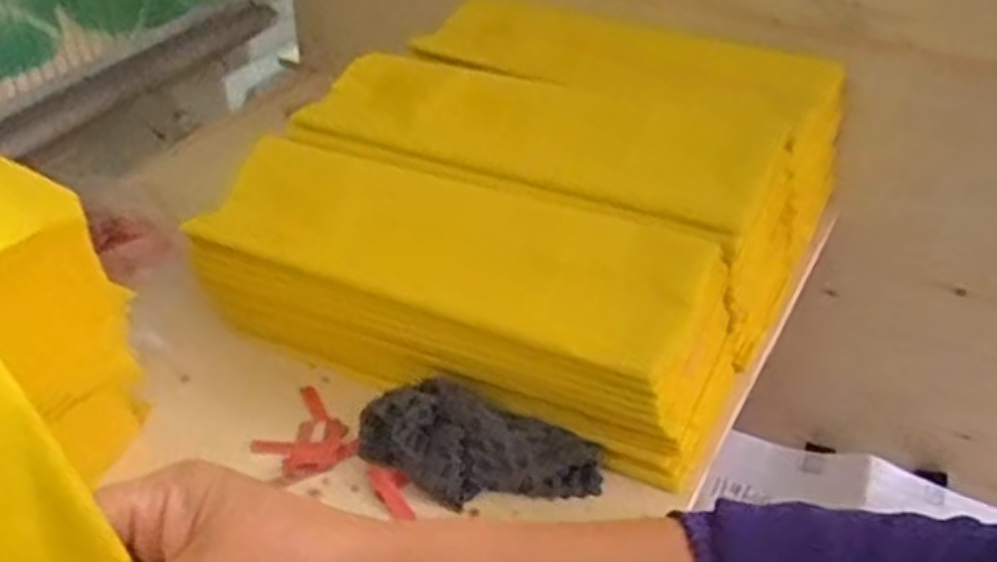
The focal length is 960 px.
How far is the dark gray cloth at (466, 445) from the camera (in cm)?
62.7
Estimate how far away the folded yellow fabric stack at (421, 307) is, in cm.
69.4
